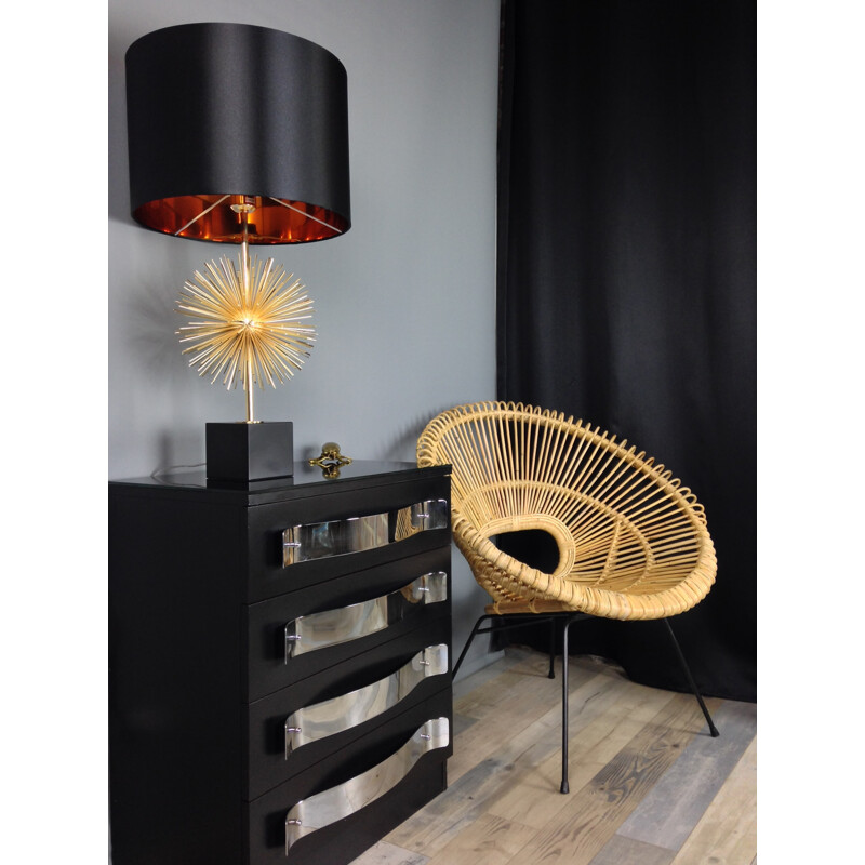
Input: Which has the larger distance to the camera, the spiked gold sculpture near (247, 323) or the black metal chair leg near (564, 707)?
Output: The black metal chair leg is further away.
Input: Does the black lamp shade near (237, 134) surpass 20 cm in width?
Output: Yep
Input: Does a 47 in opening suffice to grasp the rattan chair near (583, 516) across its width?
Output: Yep
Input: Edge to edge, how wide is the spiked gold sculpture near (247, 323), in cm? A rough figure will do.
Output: 25 cm, roughly.
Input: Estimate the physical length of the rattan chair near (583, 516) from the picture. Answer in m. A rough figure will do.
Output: Maybe 1.08 m.
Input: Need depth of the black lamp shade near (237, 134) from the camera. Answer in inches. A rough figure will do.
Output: I'd say 81 in.
